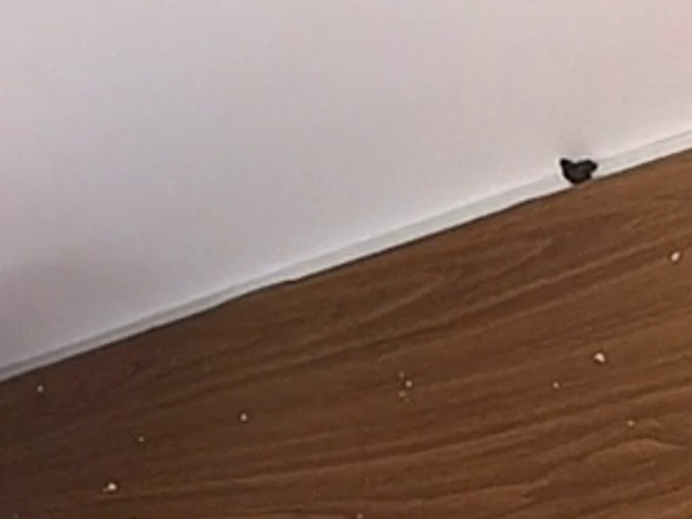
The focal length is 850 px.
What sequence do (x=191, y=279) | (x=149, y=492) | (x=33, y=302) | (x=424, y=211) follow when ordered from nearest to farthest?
(x=149, y=492)
(x=424, y=211)
(x=191, y=279)
(x=33, y=302)

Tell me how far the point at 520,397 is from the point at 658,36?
0.882 ft

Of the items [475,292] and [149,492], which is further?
[149,492]

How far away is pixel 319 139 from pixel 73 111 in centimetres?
20.3

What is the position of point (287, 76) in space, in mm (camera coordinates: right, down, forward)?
(-44, -136, 622)

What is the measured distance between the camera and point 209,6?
0.585 metres

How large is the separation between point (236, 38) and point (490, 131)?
0.202m

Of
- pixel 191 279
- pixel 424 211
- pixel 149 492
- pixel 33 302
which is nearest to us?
pixel 149 492

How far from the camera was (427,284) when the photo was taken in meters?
0.637

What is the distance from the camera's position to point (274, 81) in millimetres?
625

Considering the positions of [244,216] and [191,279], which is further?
[191,279]

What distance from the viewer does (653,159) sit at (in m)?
0.599

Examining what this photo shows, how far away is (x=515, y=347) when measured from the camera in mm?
552

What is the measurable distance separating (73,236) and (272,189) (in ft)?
0.684

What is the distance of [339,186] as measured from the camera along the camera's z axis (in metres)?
0.693

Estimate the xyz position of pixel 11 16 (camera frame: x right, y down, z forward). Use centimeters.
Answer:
(-25.7, -18.8, 60.3)

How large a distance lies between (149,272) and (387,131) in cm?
28.3

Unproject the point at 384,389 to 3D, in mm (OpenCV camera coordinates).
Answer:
(27, 91, 590)

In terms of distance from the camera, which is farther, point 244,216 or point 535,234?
point 244,216

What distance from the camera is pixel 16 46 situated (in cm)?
62.3

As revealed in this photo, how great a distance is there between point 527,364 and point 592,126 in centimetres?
19.9

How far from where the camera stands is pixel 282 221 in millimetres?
726

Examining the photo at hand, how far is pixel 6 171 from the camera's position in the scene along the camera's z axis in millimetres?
719
